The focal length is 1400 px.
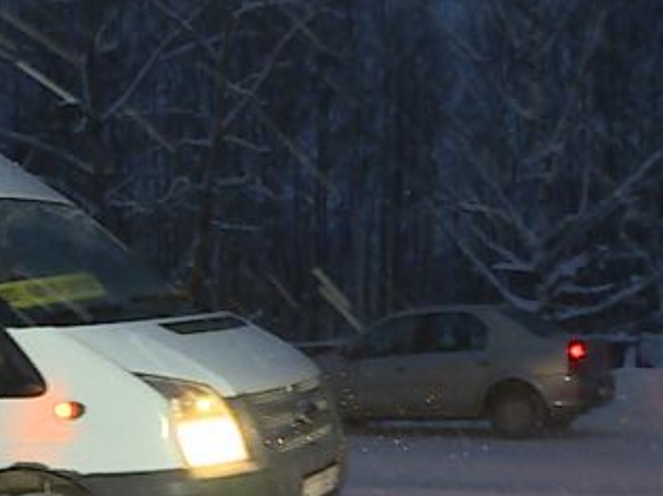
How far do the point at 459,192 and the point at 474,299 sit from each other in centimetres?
617

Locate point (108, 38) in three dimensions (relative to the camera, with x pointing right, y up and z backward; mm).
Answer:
(-4421, 4157, -27685)

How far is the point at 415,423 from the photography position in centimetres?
1832

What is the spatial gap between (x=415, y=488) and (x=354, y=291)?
115ft

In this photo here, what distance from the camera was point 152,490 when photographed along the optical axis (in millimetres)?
5686

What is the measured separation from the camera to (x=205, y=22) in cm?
2749

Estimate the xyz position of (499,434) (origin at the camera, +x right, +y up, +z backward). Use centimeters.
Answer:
(193, -215, -1637)

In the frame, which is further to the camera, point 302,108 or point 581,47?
point 302,108

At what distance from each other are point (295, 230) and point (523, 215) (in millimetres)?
17664

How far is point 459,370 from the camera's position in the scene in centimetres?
1639

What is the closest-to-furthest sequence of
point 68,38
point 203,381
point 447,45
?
point 203,381 → point 68,38 → point 447,45

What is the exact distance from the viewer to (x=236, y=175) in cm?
3020

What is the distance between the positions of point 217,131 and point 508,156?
21.7 ft

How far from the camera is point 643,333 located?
32.9 metres

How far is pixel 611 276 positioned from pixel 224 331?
26.5 meters

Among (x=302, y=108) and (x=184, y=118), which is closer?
(x=184, y=118)

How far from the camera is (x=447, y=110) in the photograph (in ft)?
114

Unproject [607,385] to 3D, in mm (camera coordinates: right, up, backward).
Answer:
(3076, -1563, -16165)

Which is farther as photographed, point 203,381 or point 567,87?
point 567,87

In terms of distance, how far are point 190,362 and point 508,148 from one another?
2450 centimetres

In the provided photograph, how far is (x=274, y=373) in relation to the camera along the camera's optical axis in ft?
21.0

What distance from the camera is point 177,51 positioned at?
2724 centimetres

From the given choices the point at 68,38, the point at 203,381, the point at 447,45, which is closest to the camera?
the point at 203,381
